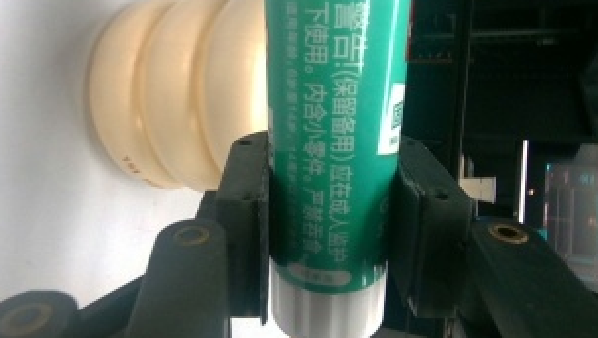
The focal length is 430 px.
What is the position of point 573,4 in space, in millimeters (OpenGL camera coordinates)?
(1030, 619, -1596)

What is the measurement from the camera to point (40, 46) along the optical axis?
179 mm

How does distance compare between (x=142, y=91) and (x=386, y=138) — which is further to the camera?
(x=142, y=91)

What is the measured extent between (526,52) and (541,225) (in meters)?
0.814

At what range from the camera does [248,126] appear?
6.45 inches

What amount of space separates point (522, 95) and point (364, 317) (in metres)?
1.849

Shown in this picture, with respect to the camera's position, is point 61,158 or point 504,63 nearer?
point 61,158

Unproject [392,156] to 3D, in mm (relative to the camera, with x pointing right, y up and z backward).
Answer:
(18, 3, -82)

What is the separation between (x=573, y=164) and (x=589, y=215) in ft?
0.577

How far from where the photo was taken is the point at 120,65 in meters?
0.185

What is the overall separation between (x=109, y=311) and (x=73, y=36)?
0.569 ft

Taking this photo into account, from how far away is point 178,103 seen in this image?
0.173 meters

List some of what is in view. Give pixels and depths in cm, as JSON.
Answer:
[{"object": "glue stick", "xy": [331, 154], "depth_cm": 7.6}]

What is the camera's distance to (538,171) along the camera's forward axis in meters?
1.511

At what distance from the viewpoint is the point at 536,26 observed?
1792 millimetres

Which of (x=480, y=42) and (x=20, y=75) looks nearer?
(x=20, y=75)

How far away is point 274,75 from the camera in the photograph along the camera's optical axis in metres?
0.075

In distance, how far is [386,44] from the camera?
0.230 feet
